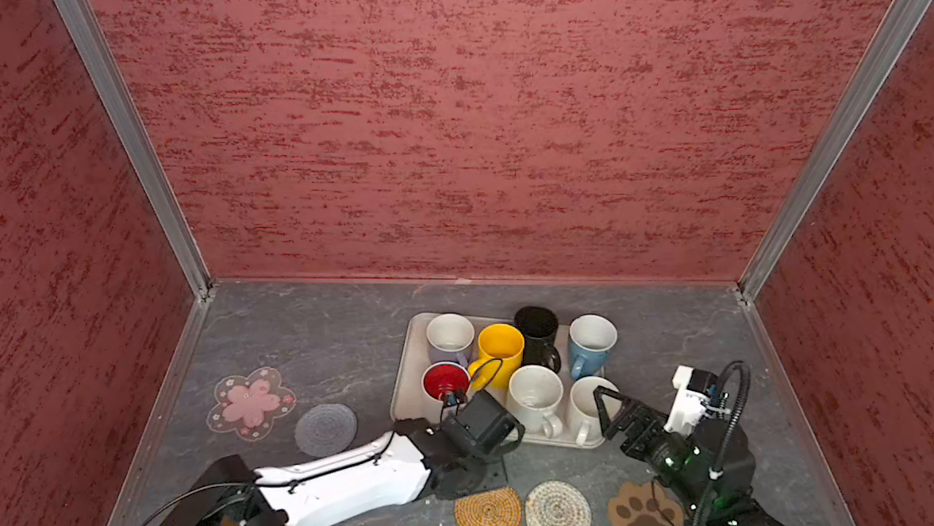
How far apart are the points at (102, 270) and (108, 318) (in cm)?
7.8
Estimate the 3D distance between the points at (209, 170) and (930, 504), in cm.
126.7
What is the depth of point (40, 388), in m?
0.79
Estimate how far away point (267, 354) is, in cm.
112.4
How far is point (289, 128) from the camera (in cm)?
98.8
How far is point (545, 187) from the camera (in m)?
1.08
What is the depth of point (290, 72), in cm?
91.4
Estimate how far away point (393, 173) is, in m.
1.06
